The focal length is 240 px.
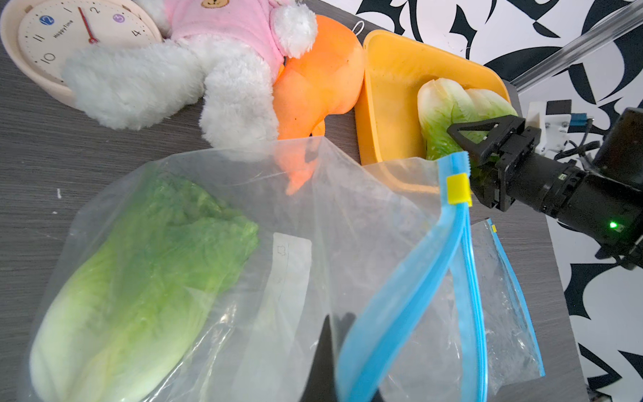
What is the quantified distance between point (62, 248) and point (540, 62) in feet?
3.221

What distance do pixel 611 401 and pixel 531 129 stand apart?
651mm

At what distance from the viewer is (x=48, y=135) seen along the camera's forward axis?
258mm

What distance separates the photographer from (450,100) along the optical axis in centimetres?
37.9

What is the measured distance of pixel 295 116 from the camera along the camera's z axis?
0.291 metres

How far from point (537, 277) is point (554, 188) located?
0.367 metres

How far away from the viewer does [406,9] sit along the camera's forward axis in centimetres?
46.7

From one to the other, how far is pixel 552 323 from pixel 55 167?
2.708 feet

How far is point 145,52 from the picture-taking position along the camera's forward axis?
230 mm

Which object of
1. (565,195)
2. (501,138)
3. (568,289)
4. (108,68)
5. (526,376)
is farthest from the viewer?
(568,289)

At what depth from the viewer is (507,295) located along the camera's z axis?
17.54 inches

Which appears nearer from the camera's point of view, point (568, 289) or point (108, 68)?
point (108, 68)

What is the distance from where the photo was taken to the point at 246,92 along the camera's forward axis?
22.4 centimetres

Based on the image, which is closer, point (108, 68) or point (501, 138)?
point (108, 68)

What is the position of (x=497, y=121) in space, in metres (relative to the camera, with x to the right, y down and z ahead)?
(0.224, -0.094, 0.291)

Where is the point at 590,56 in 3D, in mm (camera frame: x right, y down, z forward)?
(642, -323, 526)

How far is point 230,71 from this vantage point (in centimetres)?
23.3
